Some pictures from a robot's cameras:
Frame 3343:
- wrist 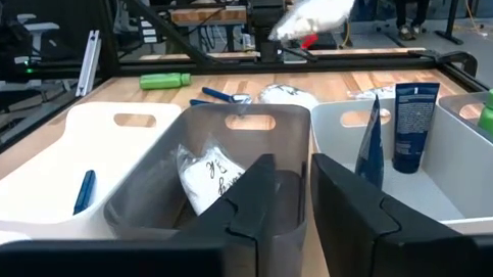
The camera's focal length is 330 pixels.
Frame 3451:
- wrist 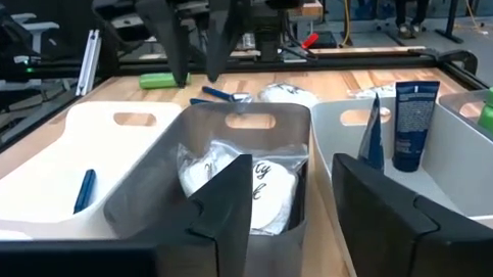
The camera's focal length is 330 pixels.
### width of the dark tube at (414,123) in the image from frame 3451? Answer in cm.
3.7 centimeters

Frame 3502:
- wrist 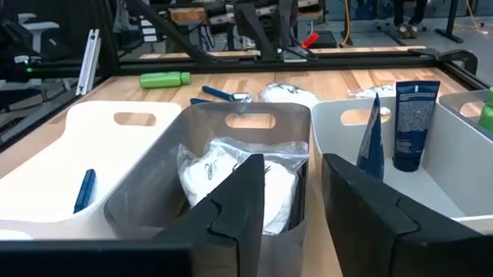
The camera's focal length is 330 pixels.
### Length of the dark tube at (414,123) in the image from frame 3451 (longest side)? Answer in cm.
10.1 centimeters

